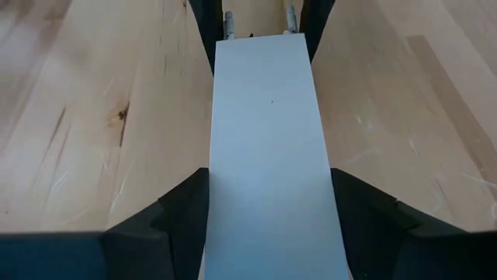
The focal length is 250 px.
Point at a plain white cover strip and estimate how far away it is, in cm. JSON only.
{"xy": [275, 233], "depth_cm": 8.7}
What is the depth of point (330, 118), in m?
0.166
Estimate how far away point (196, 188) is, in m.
0.082
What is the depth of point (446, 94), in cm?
16.6
